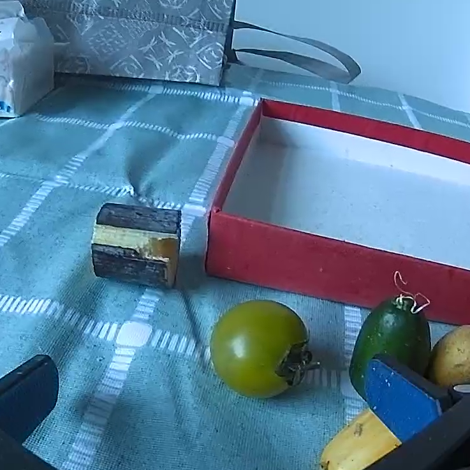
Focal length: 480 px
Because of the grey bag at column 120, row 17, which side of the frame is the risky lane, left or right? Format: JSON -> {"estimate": "left"}
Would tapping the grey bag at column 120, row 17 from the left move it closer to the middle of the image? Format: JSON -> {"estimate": "yes"}
